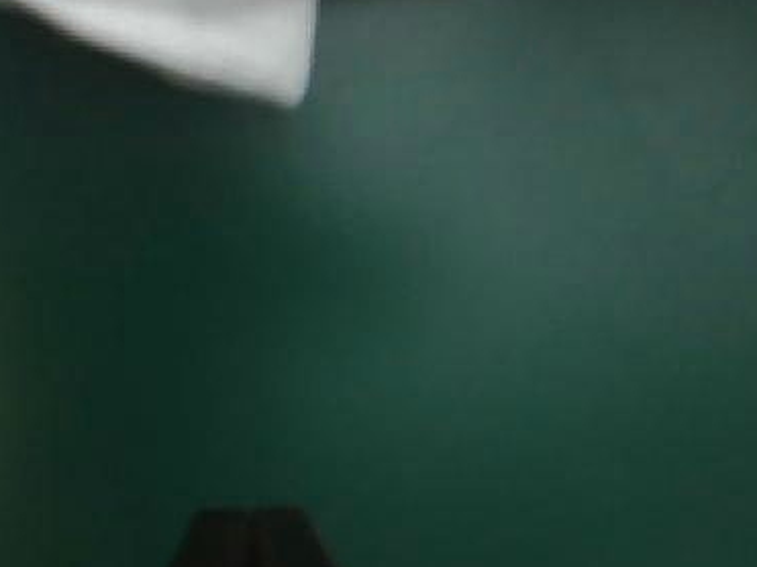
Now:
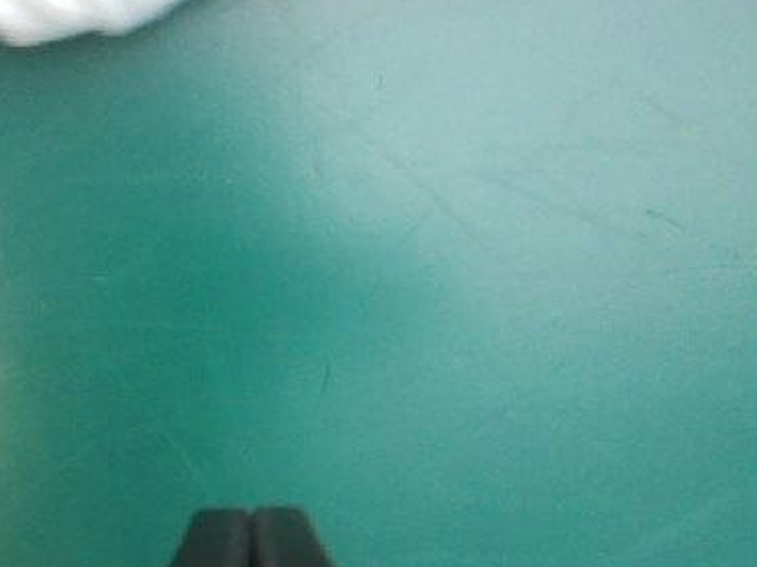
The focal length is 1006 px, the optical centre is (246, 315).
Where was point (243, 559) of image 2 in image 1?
on the gripper
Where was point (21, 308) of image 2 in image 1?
[19, 531]
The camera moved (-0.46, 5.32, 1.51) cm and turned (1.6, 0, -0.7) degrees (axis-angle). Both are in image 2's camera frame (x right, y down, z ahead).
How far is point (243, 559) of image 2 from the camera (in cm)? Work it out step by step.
Same point in image 1: it moves with the camera, so can't triangulate
Depth ≈ 10.1 cm
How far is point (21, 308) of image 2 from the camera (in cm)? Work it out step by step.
Same point in image 1: (19, 531)
Lens distortion: small
Corrected for the turn = (19, 531) rotated by (-1.6, 0, 0.7) degrees = (15, 558)
Disparity in y = 558 − 308 = 250 px
Pixels from centre = 558 − 315 = 243 px
Depth = (focal length × move down − pixels from centre × move ahead) ÷ disparity = (1006 × 5.32 − 243 × 1.51) ÷ 250 = (5351.92 − 366.93) ÷ 250 = 4984.99 ÷ 250 = 19.9 cm
